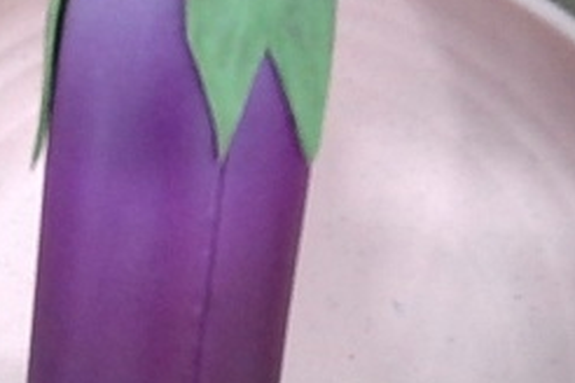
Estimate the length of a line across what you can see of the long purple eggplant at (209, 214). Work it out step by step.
Physical span ≈ 3.1 cm
Opposite edges: (45, 194), (300, 226)
Span in pixels = sqrt((300 - 45)^2 + (226 - 194)^2) = 257 px
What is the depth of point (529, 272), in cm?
17.9
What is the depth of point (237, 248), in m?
0.105
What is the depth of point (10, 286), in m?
0.193
